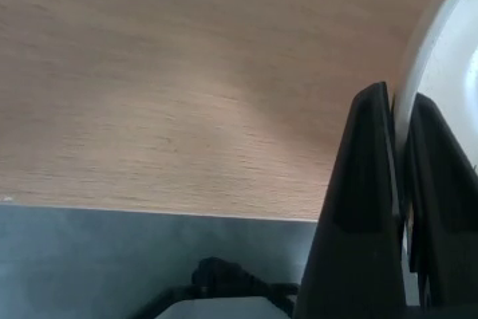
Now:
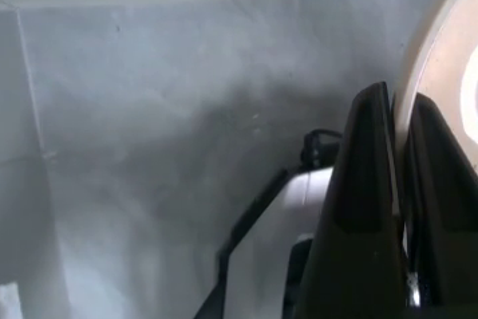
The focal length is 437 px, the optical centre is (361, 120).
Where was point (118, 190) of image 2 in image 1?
out of view
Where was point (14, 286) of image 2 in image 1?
out of view
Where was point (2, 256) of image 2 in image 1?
out of view
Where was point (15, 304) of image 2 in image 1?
out of view
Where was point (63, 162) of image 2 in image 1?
out of view
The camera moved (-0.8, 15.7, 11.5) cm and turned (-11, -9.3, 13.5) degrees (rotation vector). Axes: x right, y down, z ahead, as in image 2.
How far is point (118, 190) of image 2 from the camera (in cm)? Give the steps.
Match in image 1: out of view, so can't triangulate
Depth: about 73.8 cm
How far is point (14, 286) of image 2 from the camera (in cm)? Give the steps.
Match in image 1: out of view, so can't triangulate
Depth: about 55.7 cm
